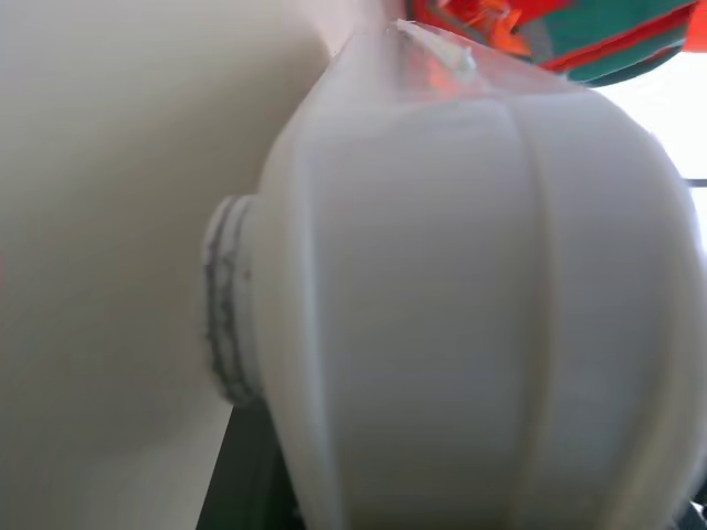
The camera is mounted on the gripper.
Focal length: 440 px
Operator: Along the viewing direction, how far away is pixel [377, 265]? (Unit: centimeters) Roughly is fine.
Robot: 6 cm, roughly.
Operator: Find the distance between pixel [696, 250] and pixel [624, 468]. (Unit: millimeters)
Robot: 35 mm
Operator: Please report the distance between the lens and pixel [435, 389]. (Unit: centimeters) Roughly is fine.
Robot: About 6 cm.
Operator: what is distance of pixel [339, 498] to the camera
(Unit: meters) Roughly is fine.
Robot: Looks like 0.07 m.
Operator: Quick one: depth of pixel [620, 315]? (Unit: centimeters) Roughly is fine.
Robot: 6 cm or so.
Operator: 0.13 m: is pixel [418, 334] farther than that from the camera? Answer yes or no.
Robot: No.
